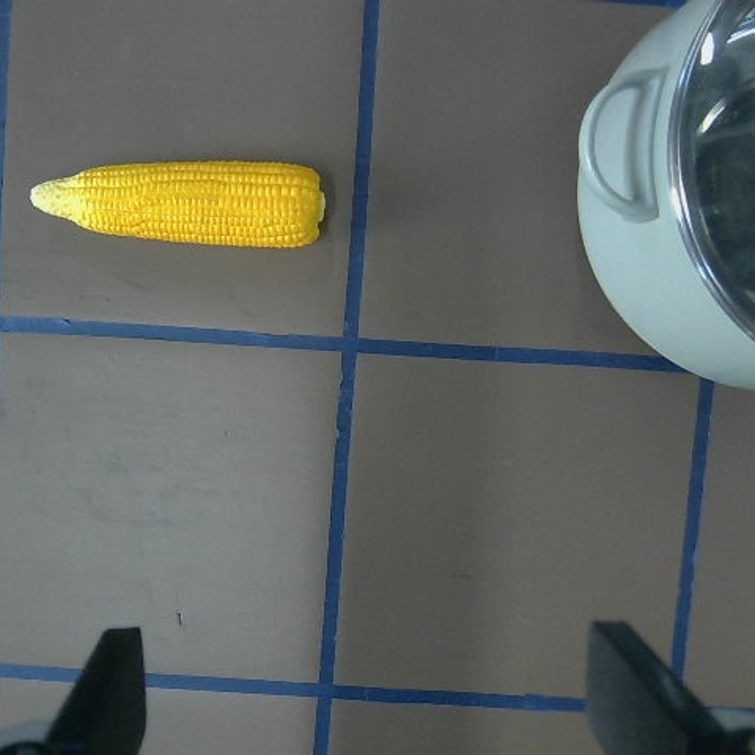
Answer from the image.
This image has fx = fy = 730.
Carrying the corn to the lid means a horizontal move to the right in the frame.
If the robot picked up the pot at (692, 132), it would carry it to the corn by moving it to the left in the frame.
